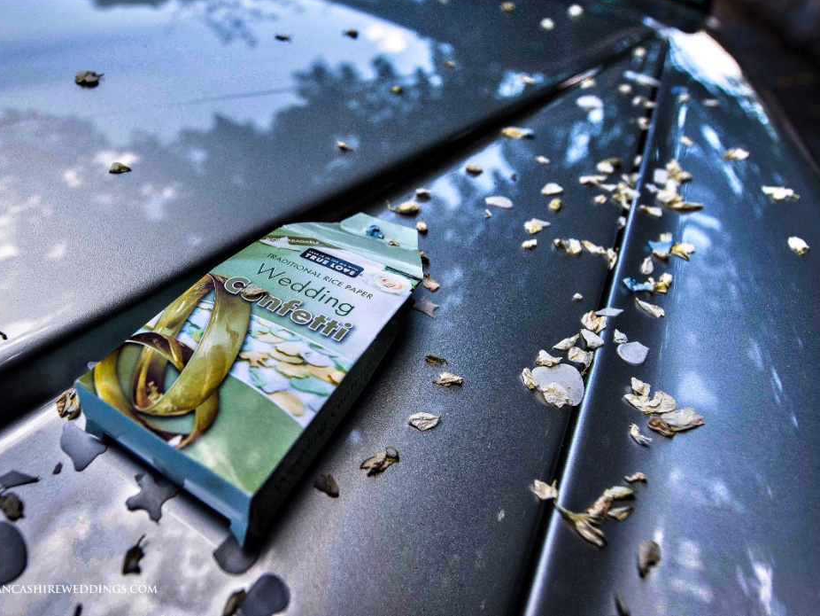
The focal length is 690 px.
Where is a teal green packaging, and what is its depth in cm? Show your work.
Pixel: (256, 362)
Opposite edges: (145, 459), (413, 231)
Size in pixels = √((413 - 145)² + (459 - 231)²) = 352 px
Real size ≈ 9.5 cm
Distance = focal length × real size / size in pixels = 690 × 9.5 / 352 = 18.6 cm
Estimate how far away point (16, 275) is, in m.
0.206
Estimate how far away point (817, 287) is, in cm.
25.5
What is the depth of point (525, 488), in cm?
18.6
